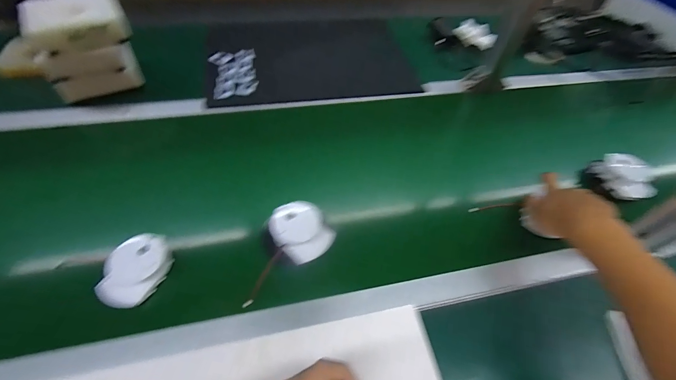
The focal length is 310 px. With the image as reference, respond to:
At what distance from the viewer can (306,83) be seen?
942 mm

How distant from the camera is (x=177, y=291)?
705mm

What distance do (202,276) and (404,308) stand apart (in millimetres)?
533

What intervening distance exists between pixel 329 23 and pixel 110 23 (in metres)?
0.551

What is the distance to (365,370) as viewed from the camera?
1.222ft

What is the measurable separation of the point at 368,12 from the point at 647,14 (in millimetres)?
833

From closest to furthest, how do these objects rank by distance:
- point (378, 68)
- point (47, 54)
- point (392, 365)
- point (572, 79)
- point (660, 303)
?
1. point (660, 303)
2. point (392, 365)
3. point (47, 54)
4. point (572, 79)
5. point (378, 68)

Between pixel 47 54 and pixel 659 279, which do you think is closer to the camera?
pixel 659 279

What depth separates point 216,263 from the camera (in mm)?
756

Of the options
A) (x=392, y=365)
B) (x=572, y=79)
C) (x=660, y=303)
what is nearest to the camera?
(x=660, y=303)

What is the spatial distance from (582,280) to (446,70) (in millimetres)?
543

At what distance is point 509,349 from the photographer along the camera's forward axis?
0.428 metres

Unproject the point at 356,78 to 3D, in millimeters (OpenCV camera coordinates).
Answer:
(59, -363, 1000)

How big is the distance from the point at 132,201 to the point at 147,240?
0.520 m

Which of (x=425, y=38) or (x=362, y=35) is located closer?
(x=425, y=38)

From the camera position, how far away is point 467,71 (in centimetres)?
75.2

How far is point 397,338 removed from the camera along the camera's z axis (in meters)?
0.387

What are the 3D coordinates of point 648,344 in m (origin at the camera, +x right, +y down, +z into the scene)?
(0.283, 0.141, 0.281)

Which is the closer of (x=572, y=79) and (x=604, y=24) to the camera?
(x=572, y=79)

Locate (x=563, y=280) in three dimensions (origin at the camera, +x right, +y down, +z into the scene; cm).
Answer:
(31.8, 12.7, 43.4)

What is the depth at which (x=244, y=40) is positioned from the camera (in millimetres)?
784

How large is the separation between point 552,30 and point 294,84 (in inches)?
29.72

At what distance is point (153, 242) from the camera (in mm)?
414
